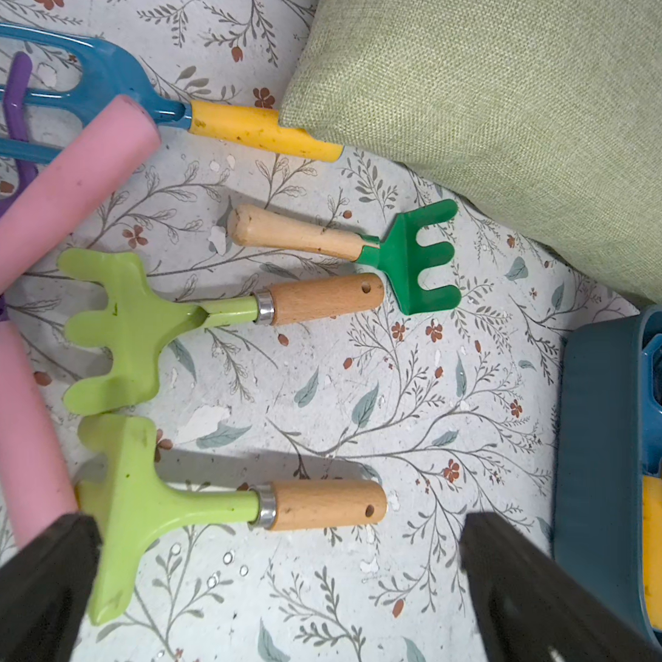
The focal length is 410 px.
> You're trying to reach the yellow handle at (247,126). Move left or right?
Going by the photo, left.
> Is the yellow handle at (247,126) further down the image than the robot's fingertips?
No.
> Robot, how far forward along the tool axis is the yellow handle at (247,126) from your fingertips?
7.6 in or so.
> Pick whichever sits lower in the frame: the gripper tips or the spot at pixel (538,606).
The spot at pixel (538,606) is lower in the frame.
